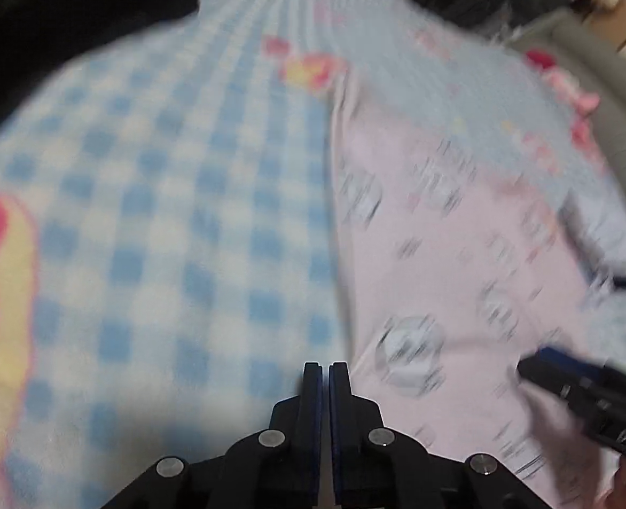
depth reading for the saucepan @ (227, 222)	no saucepan in this image
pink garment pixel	(442, 233)
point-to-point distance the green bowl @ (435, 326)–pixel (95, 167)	no green bowl in view
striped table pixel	no striped table in this image
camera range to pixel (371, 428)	77 mm
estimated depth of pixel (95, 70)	202 mm
